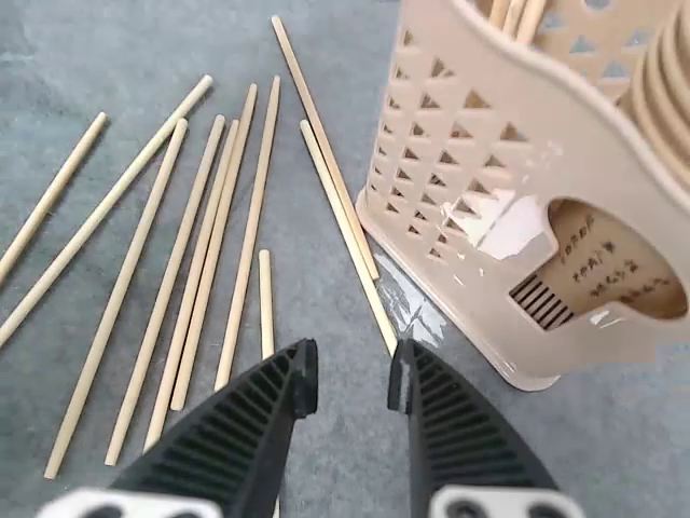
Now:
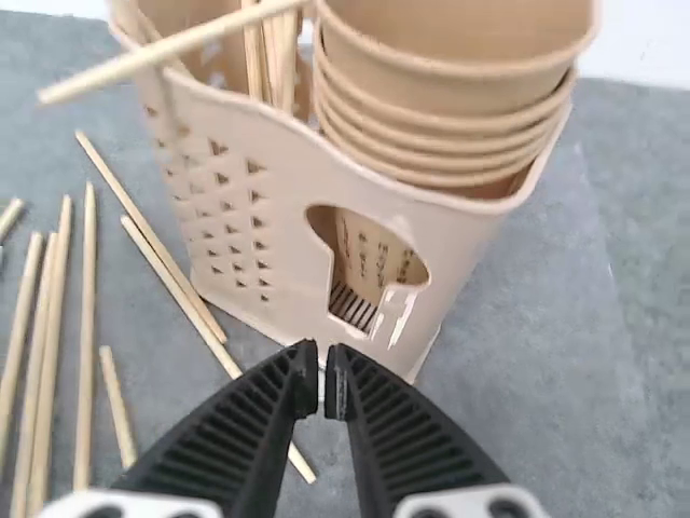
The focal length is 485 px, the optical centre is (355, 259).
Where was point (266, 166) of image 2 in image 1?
[530, 140]
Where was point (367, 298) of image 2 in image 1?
[561, 296]
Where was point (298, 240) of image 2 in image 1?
[518, 220]
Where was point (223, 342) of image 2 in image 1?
[374, 279]
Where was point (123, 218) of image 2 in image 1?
[302, 122]
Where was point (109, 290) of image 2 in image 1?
[277, 195]
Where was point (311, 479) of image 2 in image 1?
hidden
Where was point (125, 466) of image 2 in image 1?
hidden
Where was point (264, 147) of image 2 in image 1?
[548, 121]
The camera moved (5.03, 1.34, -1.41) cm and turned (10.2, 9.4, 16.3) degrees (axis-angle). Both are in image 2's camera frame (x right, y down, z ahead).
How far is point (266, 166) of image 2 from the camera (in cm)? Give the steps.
In image 1: (530, 140)
Lens distortion: small
Corrected for the turn = (530, 140) rotated by (-10.2, -9.4, -16.3) degrees = (416, 200)
Shift in x = 416 − 266 = 150 px
Pixels from centre = 416 − 355 = 61 px
Depth = (focal length × move right − pixels from centre × move ahead) / shift = (485 × 5.03 − 61 × (-1.41)) / 150 = (2439.55 − (-86.01)) / 150 = 2525.56 / 150 = 16.8 cm
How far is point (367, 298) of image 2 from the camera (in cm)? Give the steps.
In image 1: (561, 296)
Lens distortion: small
Corrected for the turn = (561, 296) rotated by (-10.2, -9.4, -16.3) degrees = (490, 332)
Shift in x = 490 − 367 = 123 px
Pixels from centre = 490 − 355 = 135 px
Depth = (focal length × move right − pixels from centre × move ahead) / shift = (485 × 5.03 − 135 × (-1.41)) / 123 = (2439.55 − (-190.35)) / 123 = 2629.9 / 123 = 21.4 cm
